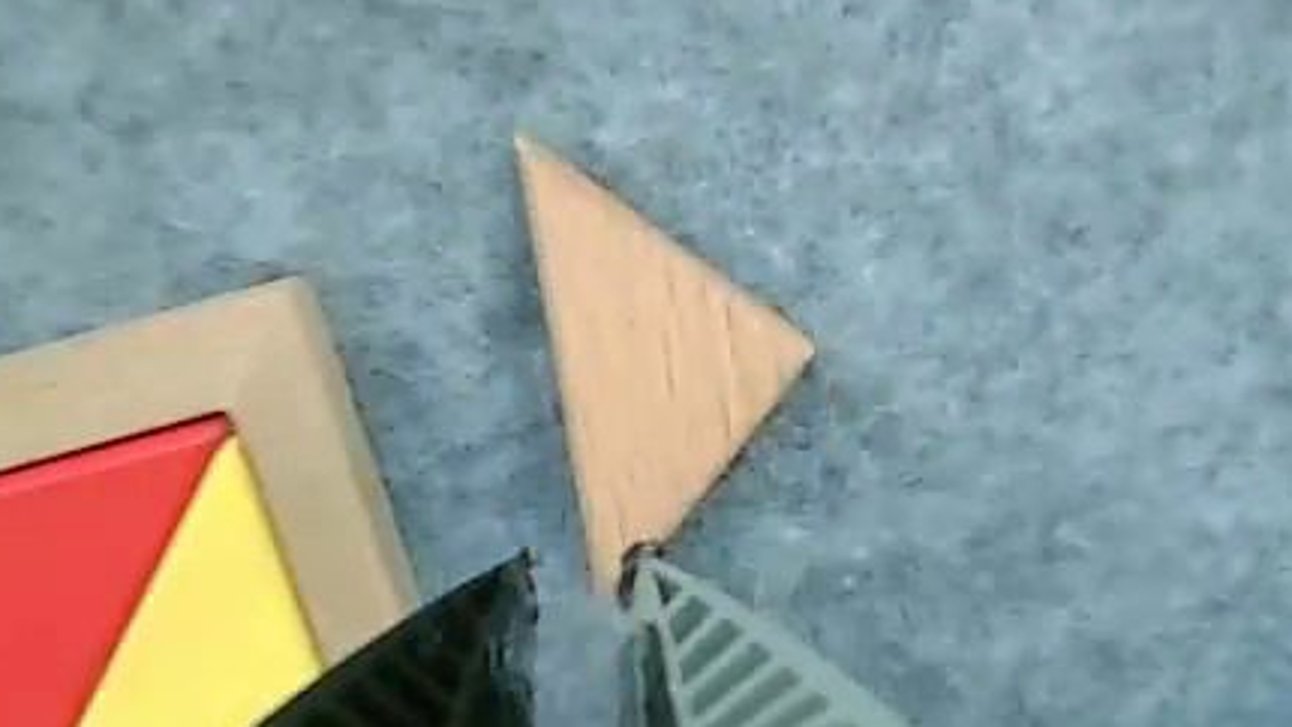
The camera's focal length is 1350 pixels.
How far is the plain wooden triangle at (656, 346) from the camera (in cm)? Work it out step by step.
Physical span ≈ 2.3 cm
Opposite edges: (555, 365), (788, 323)
Span in the image = √((788 - 555)² + (365 - 323)²) = 237 px
Depth = focal length × physical span / span in the image = 1350 × 2.3 / 237 = 13.1 cm
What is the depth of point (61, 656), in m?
0.139
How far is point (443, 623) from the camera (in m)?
0.119
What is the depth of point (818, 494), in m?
0.142
